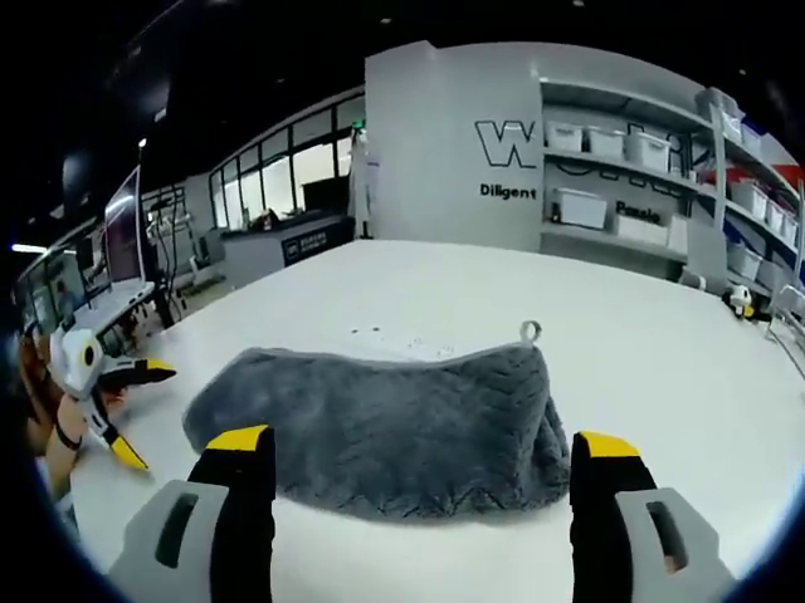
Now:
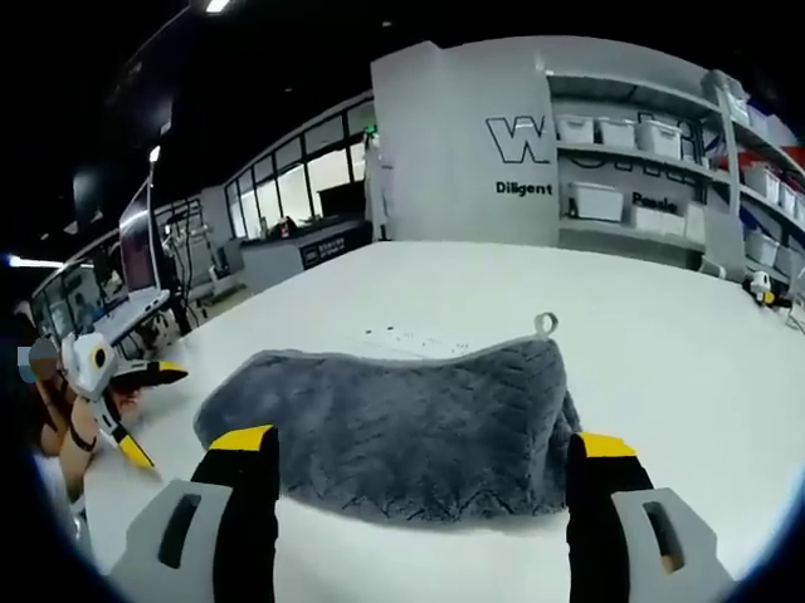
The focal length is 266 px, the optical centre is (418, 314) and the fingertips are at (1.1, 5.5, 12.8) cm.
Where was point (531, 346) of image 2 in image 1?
[516, 353]
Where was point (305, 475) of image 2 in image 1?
[301, 474]
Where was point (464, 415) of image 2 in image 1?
[454, 416]
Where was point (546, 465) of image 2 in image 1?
[532, 465]
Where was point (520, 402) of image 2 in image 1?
[507, 406]
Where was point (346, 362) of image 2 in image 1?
[336, 362]
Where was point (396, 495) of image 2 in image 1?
[393, 493]
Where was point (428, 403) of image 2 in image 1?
[418, 405]
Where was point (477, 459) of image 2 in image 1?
[468, 458]
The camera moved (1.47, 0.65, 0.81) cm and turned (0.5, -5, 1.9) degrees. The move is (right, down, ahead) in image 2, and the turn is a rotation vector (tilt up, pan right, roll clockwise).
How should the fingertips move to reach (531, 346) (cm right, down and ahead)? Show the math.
Same point in image 1: (516, 353)
Lens distortion: too large to triangulate
Depth ≈ 21.7 cm
Right of the camera ≈ 9.8 cm
Down from the camera ≈ 2.8 cm
From the fingertips = (right, down, depth) - fingertips = (9.8, 2.8, 21.7) - (1.1, 5.5, 12.8) = (8.7, -2.7, 8.9) cm
Between the fingers? no
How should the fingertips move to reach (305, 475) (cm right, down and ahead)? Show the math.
Same point in image 1: (301, 474)
Lens distortion: large, but it mostly cancels out here
Without the rotation = (301, 474) rotated by (-0.5, 5, -1.9) degrees = (332, 475)
Disparity in x = 332 - 305 = 27 px
Pixels from centre = 332 - 418 = -86 px
Depth = (focal length · move right - pixels from centre · move ahead) / disparity = (266 · 1.47 - (-86) · 0.81) / 27 = (391.02 - (-69.66)) / 27 = 460.68 / 27 = 17.1 cm
Right of the camera ≈ -9.2 cm
Down from the camera ≈ 13.0 cm
From the fingertips = (right, down, depth) - fingertips = (-9.2, 13.0, 17.1) - (1.1, 5.5, 12.8) = (-10.3, 7.5, 4.3) cm
Between the fingers? no
